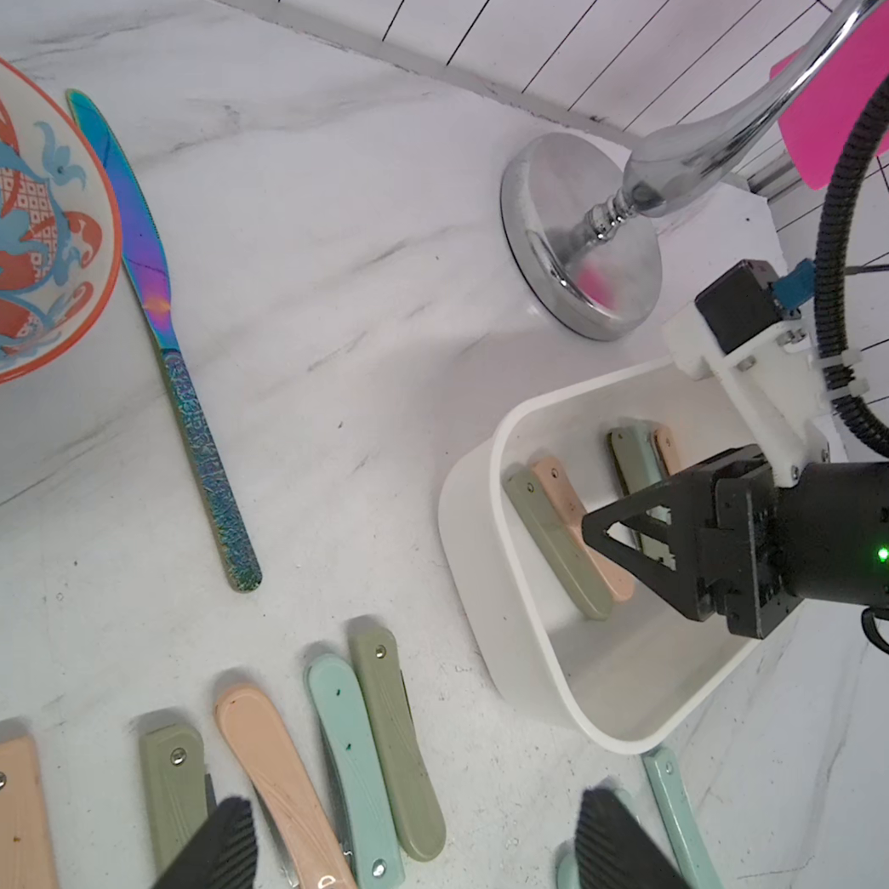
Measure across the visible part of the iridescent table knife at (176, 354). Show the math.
Actual size: about 22.3 cm
Opposite edges: (89, 98), (255, 587)
Size in pixels = sqrt((255 - 89)^2 + (587 - 98)^2) = 516 px
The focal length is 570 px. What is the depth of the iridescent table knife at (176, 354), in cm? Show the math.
Distance = focal length * actual size / size in pixels = 570 * 22.3 / 516 = 24.6 cm
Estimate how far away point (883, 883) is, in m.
0.47
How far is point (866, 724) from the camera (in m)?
0.51
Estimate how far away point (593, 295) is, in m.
0.40
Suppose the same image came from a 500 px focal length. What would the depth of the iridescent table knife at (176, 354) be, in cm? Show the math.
Distance = focal length * actual size / size in pixels = 500 * 22.3 / 516 = 21.6 cm
